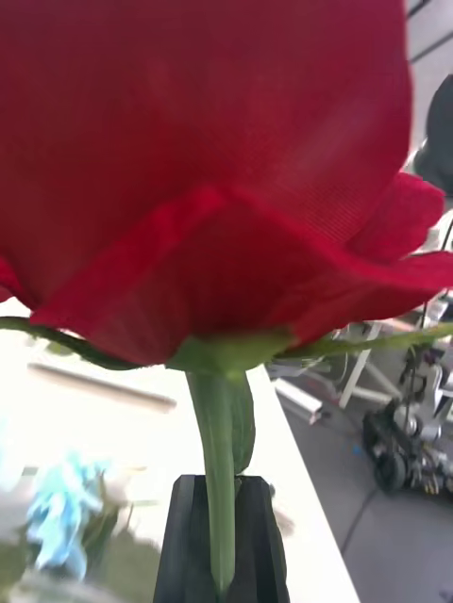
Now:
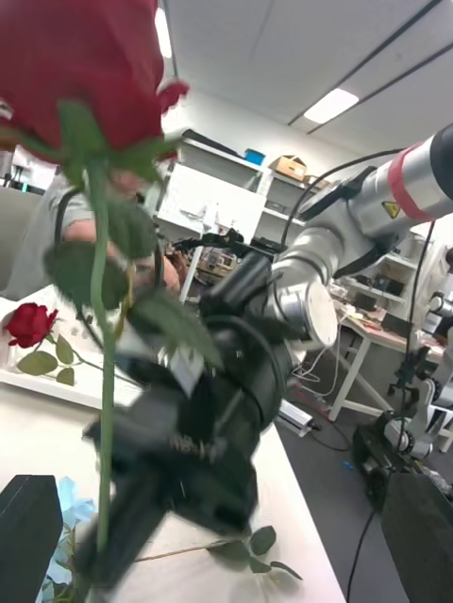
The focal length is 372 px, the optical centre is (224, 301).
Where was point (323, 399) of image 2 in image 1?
[333, 387]
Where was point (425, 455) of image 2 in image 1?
[433, 439]
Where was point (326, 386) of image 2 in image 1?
[336, 375]
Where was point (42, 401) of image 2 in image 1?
[70, 380]
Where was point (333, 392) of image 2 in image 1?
[343, 380]
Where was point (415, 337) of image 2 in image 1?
[422, 324]
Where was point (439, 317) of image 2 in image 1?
[444, 305]
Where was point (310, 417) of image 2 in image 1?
[320, 404]
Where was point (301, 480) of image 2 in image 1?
[311, 463]
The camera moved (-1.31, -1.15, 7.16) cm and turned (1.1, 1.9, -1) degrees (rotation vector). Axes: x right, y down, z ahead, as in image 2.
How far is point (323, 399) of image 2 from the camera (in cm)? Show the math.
Same point in image 1: (333, 387)
Lens distortion: small
With the camera's turn undone = (333, 387) rotated by (-1.1, -1.9, 1) degrees = (319, 396)
Shift in x = 319 - 323 = -4 px, too small to triangulate
Depth: about 299.6 cm
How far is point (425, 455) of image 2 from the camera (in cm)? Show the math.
Same point in image 1: (433, 439)
Lens distortion: small
With the camera's turn undone = (433, 439) rotated by (-1.1, -1.9, 1) degrees = (416, 448)
Shift in x = 416 - 425 = -9 px, too small to triangulate
Depth: about 213.6 cm
